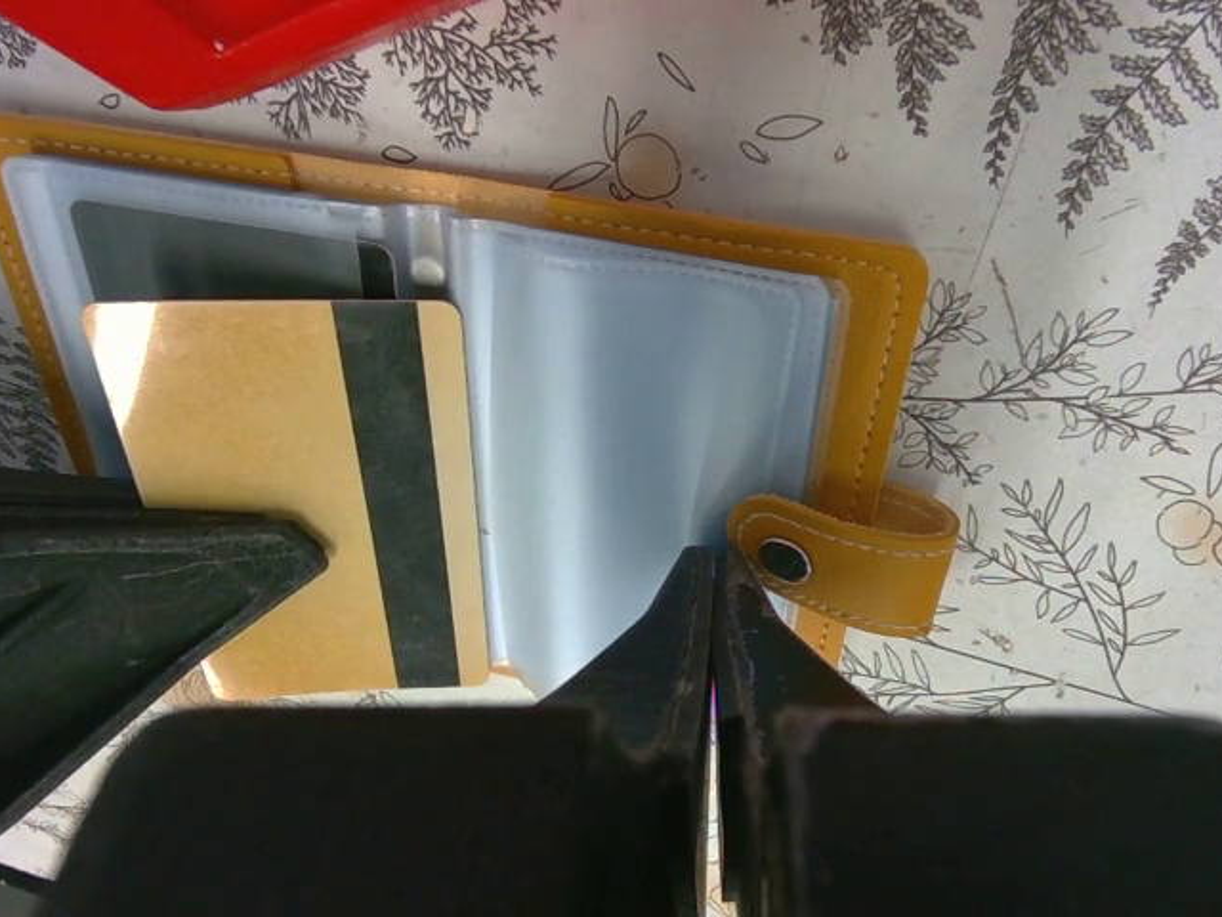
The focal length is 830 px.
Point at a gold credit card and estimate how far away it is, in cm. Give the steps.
Pixel: (287, 402)
Edge pixels: (147, 504), (473, 480)
Span in the image = √((473 − 147)² + (504 − 480)²) = 327 px
Actual span ≈ 5.4 cm
Distance from the camera = focal length × actual span ÷ span in the image = 830 × 5.4 ÷ 327 = 13.7 cm
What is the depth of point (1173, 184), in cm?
11.4
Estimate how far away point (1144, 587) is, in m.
0.144
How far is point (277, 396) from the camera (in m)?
0.134
